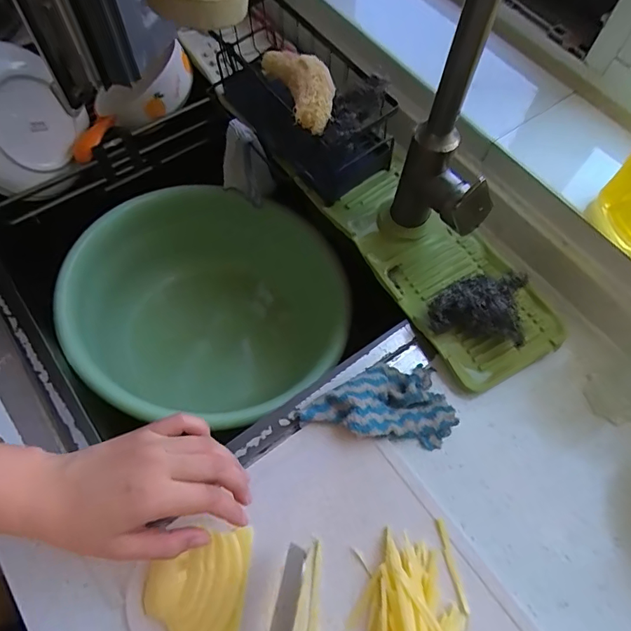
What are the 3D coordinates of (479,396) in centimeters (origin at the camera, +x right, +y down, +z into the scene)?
(15.9, 7.8, 45.7)

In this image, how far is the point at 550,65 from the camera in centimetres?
51.9

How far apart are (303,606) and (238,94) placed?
57.6cm

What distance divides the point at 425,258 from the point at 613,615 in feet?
1.150

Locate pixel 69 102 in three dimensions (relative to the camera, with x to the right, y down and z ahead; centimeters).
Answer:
(-23.4, -20.2, 44.7)

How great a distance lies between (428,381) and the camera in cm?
45.7

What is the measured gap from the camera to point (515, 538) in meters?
0.403

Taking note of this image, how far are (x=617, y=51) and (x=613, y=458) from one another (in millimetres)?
412

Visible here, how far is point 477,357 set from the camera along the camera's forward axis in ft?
1.501

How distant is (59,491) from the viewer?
1.021 feet

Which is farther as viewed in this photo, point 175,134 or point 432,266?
point 175,134

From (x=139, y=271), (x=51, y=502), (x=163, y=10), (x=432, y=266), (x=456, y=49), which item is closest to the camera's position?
(x=163, y=10)

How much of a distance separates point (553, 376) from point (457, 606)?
9.11 inches

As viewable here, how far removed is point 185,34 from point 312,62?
21.5 cm

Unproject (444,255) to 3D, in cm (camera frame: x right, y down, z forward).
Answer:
(13.9, -6.5, 50.8)

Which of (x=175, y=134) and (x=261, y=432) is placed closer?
(x=261, y=432)

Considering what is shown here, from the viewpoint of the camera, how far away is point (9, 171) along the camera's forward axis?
1.800 ft

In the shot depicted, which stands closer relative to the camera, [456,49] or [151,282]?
[456,49]

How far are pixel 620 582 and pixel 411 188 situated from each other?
0.391 m

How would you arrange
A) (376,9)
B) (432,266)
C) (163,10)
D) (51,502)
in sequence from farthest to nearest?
(376,9) > (432,266) > (51,502) > (163,10)

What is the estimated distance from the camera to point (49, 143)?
567 millimetres

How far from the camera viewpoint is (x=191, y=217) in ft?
2.146

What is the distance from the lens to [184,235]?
2.160ft
